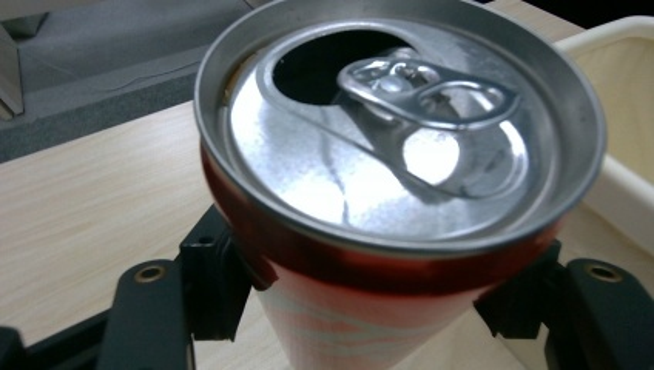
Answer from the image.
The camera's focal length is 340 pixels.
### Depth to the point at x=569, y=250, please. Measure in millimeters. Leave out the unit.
142

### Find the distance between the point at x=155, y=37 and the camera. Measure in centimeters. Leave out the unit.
167

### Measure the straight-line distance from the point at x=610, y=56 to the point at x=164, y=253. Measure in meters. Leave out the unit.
0.34

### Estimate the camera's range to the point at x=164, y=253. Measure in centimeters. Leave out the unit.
26

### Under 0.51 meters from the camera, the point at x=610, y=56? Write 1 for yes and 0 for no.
1

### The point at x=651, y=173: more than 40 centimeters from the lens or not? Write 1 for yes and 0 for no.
0

